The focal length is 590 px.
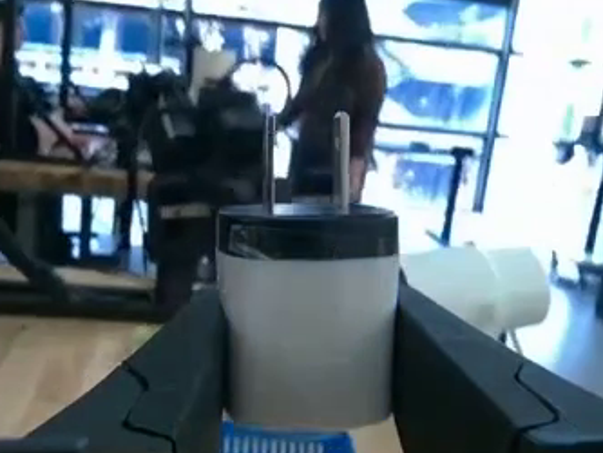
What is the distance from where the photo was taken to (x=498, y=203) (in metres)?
4.50

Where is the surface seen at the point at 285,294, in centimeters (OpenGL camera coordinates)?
(-0.3, -1.0, -9.1)

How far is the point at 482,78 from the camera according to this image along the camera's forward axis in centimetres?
434.9

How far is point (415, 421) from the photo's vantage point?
0.09 metres

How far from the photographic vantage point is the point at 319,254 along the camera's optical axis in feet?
0.30

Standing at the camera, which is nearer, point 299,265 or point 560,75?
point 299,265

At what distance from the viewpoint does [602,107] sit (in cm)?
375.7

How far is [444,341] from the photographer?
84 millimetres

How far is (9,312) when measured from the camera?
0.68m

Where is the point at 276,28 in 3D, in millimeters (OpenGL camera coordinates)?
(-175, 1324, -3928)

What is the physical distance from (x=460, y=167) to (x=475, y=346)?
4502 mm

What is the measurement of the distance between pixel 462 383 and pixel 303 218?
0.03m

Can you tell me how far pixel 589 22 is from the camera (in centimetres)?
432.9

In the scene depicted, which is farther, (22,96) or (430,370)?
(22,96)

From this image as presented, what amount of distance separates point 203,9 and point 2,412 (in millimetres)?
3730

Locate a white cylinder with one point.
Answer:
[306,330]

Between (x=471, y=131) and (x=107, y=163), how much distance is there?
10.681 ft

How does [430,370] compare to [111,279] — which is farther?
[111,279]
